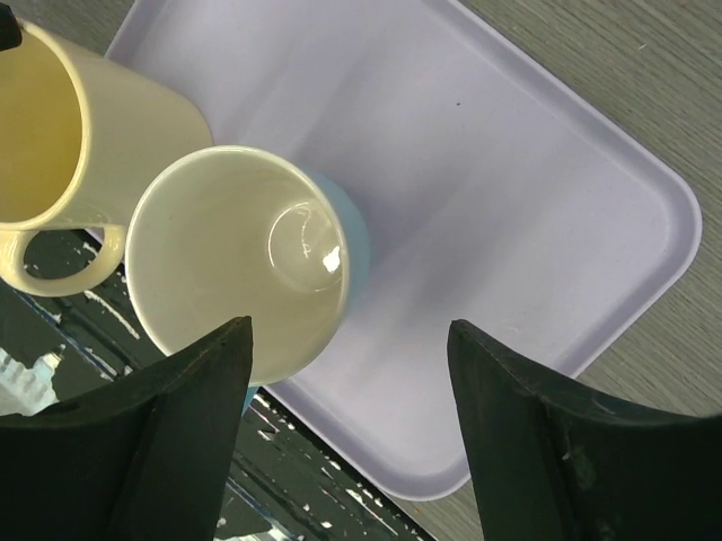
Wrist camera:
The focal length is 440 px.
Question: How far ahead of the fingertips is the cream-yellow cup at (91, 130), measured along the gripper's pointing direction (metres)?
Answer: 0.064

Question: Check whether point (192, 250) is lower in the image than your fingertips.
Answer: no

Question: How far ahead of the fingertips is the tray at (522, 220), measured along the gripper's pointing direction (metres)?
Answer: 0.085

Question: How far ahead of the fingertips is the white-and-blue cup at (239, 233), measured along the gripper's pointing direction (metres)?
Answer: 0.074

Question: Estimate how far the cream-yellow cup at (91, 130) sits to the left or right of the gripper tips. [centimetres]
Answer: 9.6 to the left

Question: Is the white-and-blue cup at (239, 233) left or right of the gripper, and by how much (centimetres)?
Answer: 5.5 to the left

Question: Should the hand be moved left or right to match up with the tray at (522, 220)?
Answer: right

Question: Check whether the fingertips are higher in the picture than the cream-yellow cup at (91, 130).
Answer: no

